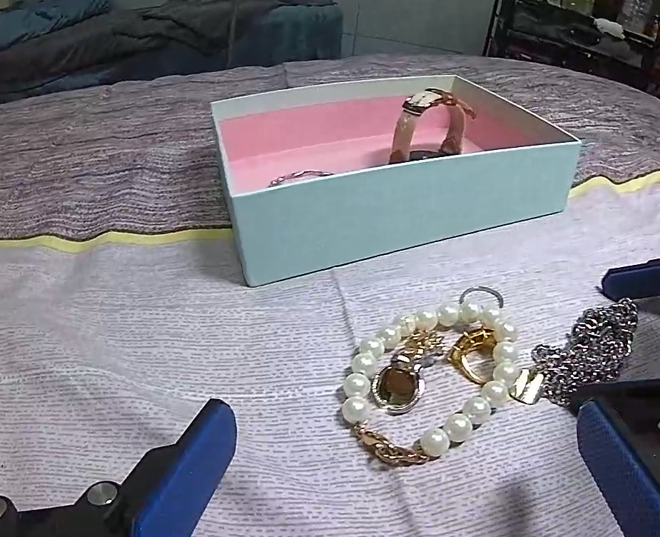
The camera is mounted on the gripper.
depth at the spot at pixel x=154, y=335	0.17 meters.
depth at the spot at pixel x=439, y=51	1.35 meters.
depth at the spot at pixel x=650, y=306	0.17 meters.
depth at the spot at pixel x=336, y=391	0.16 meters.
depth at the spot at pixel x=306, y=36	1.01 meters.
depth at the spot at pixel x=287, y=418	0.15 meters.
